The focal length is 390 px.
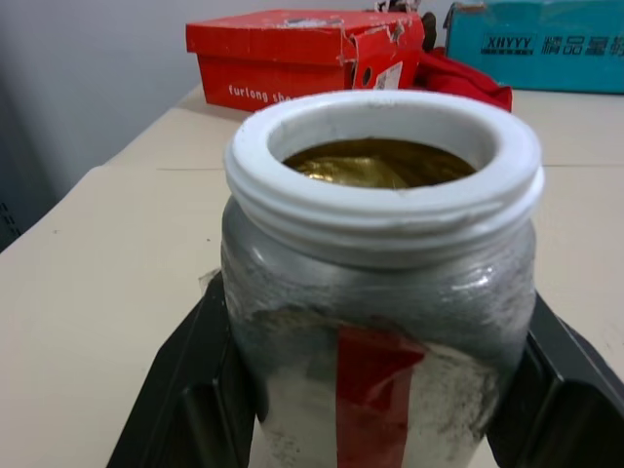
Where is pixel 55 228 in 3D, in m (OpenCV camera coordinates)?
(-0.168, -0.005, 0.247)

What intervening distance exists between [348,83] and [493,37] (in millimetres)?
253

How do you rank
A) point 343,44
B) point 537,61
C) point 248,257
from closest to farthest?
point 248,257 < point 343,44 < point 537,61

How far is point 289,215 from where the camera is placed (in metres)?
0.050

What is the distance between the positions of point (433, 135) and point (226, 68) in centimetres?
43.0

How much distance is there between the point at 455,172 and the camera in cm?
6.5

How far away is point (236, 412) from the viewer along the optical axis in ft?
0.209

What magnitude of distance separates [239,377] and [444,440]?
0.118ft

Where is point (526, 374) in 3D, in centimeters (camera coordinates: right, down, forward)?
(3.5, 2.2, 6.1)

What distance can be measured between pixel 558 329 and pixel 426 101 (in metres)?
0.045

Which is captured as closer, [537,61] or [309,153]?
[309,153]

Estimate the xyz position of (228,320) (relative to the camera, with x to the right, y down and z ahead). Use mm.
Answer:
(-15, 15, 67)

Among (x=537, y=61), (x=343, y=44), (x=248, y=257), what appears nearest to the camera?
(x=248, y=257)

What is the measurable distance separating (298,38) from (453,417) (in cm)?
37.7

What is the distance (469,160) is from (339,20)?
395 millimetres

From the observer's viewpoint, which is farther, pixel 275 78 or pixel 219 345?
pixel 275 78

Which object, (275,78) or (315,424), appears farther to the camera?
(275,78)

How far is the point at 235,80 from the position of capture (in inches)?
17.31

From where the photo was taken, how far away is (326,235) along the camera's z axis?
0.050 meters

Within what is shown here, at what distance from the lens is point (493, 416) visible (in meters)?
0.066

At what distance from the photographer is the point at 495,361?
0.057 meters

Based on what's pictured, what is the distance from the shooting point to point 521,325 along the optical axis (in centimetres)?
5.9

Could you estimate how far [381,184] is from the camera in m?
0.069
